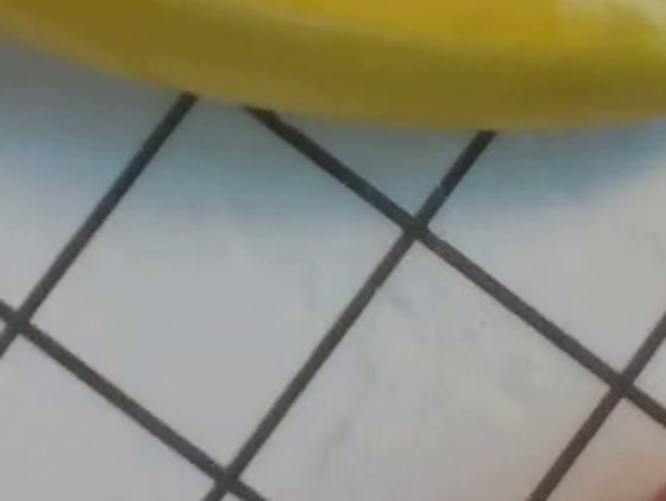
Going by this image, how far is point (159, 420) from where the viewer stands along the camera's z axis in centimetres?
21.2

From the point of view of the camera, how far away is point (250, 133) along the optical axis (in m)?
0.22

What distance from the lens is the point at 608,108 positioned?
194 millimetres

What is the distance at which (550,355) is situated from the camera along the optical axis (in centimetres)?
21.4

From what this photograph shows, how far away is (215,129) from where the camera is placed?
216 millimetres

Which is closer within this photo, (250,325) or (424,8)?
(424,8)

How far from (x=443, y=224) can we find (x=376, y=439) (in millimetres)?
34

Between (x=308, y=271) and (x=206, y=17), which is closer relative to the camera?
(x=206, y=17)

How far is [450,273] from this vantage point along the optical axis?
21.4 cm

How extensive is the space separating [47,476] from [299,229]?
2.11 inches

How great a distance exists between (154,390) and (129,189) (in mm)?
31

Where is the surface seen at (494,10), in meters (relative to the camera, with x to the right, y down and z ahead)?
(0.020, -0.030, 0.182)

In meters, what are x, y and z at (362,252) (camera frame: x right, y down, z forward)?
(0.004, 0.000, 0.214)

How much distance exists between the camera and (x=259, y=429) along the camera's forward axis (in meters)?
0.21

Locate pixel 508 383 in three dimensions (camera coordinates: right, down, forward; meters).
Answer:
(0.027, 0.020, 0.213)

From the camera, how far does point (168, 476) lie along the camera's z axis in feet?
0.69

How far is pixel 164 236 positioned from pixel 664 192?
7.6 centimetres

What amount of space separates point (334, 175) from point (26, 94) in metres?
0.05

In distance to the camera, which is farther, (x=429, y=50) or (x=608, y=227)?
(x=608, y=227)

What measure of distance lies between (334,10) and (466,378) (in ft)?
0.21

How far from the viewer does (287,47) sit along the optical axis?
0.586ft
